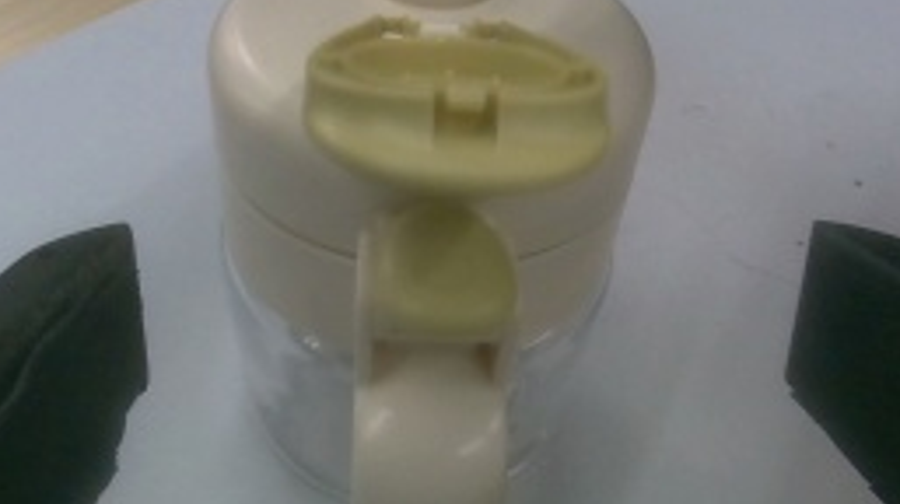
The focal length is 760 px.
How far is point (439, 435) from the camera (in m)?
0.11
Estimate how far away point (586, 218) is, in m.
0.12
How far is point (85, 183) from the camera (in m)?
0.27
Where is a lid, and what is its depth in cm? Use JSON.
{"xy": [432, 61], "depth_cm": 9.1}
